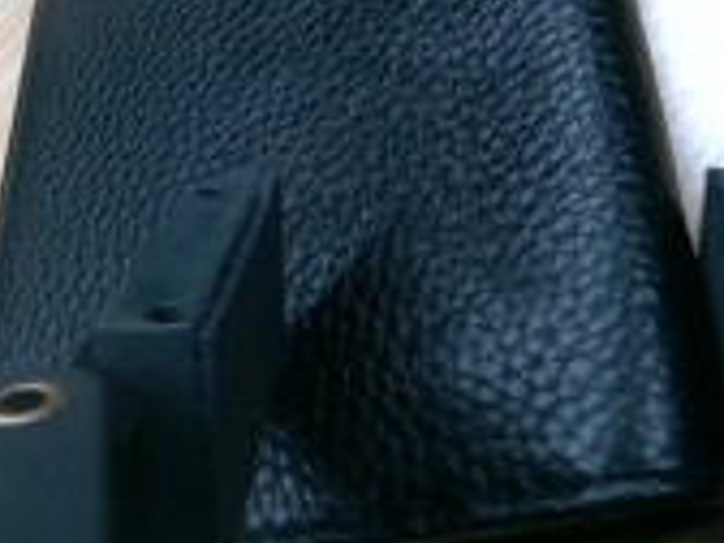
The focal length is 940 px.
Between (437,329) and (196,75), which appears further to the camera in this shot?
(196,75)

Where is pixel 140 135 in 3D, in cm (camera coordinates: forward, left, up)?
(13.0, 3.1, 1.9)

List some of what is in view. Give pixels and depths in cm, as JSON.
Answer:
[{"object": "black pebble-grained wallet", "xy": [351, 79], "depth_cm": 11.5}]

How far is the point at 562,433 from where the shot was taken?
8.7 cm

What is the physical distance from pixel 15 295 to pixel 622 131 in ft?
0.265

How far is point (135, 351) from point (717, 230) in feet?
0.180

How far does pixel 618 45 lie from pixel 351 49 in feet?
0.112

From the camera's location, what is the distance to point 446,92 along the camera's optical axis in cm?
10.6

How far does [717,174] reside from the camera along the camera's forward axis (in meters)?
0.090

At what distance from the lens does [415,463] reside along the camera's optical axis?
0.301 feet

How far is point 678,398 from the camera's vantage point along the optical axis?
8.6cm

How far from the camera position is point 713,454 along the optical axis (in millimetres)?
85

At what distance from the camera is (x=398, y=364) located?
0.096m

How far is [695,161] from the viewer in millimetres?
118

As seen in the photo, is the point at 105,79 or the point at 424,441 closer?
the point at 424,441

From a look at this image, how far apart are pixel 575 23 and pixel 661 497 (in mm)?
51

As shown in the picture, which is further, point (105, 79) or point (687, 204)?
point (105, 79)

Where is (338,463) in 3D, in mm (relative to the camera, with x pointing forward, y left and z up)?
(95, 2, -19)
